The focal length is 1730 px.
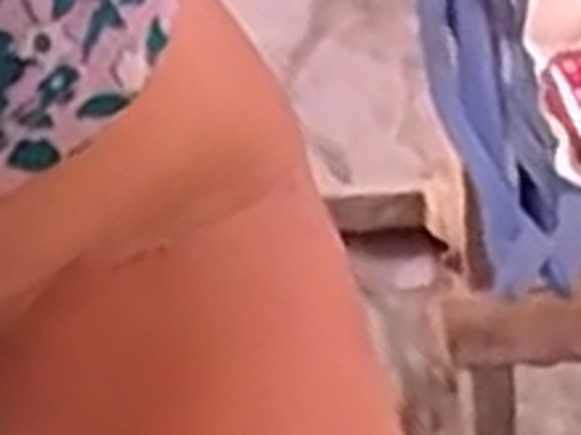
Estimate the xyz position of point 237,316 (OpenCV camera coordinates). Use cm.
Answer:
(-1.0, 1.8, 32.3)

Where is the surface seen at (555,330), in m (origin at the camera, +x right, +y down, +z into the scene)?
(0.095, 0.041, 0.646)

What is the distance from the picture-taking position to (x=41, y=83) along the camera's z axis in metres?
0.284

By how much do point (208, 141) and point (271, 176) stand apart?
1.5 cm

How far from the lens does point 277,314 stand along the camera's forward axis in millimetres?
325

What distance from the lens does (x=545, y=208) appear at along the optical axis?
0.679 meters

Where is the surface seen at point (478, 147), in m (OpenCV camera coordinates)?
(0.073, -0.028, 0.694)

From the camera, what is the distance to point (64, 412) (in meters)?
0.322

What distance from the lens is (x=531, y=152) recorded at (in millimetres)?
687

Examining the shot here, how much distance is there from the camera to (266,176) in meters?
0.329

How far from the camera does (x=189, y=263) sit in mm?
323

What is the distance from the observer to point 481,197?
0.683 m

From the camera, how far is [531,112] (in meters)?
0.699
